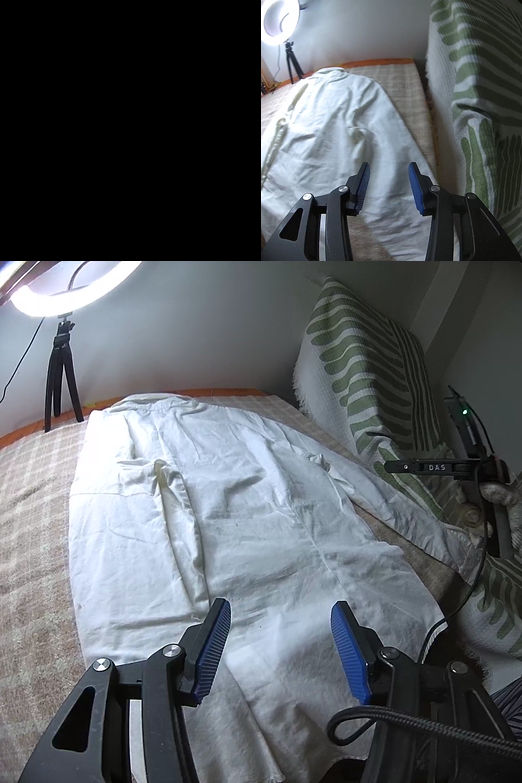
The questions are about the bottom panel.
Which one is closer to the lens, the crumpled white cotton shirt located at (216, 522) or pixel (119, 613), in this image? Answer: Pixel (119, 613)
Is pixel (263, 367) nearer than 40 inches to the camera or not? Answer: Yes
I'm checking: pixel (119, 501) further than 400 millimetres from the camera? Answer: No
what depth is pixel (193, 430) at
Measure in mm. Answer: ~367 millimetres
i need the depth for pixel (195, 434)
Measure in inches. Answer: ~14.1 inches
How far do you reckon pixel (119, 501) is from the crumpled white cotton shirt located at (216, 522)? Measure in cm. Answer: ~10.2 centimetres
